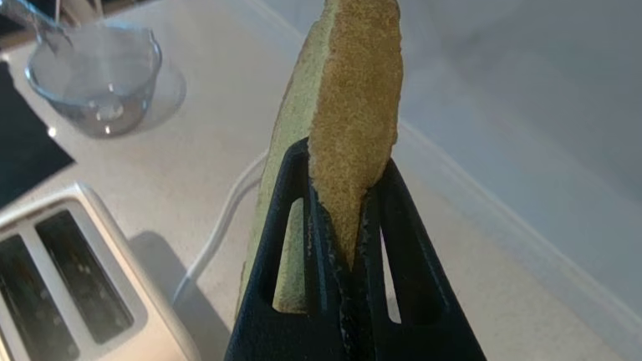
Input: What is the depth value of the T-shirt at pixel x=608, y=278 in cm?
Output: no T-shirt visible
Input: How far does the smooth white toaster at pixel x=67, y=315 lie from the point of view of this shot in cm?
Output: 39.1
